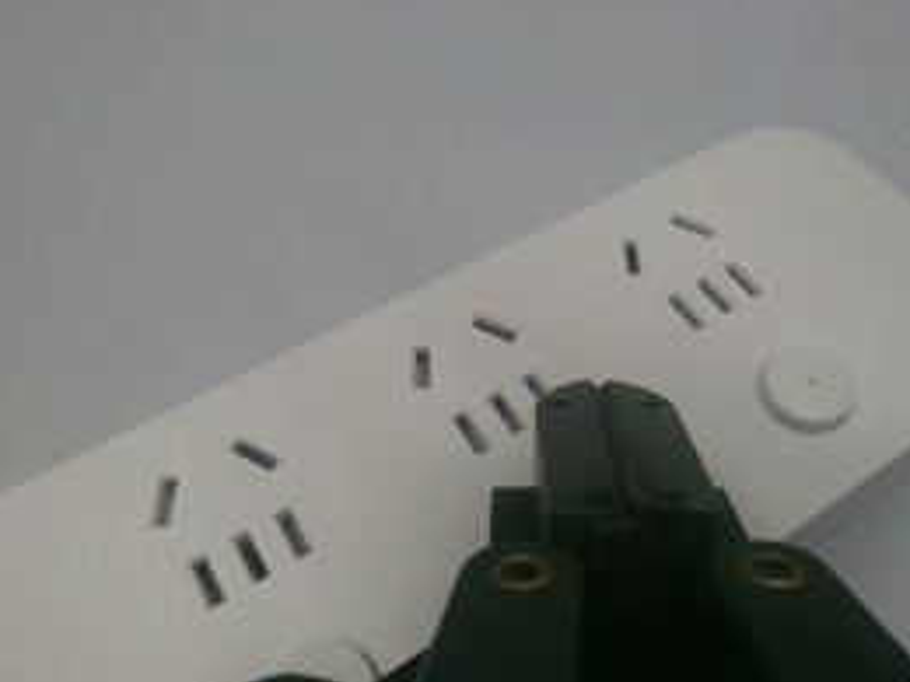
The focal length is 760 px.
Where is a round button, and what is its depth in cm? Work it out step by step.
Location: (806, 375)
Edges: (765, 368), (849, 410)
Size in pixels = sqrt((849 - 765)^2 + (410 - 368)^2) = 94 px
Physical size: about 1.4 cm
Distance from the camera = focal length * physical size / size in pixels = 760 * 1.4 / 94 = 11.3 cm
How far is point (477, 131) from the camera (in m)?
0.193
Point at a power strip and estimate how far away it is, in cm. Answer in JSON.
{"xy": [5, 659], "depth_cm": 9.7}
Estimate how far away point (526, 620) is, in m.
0.065
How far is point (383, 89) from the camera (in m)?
0.201
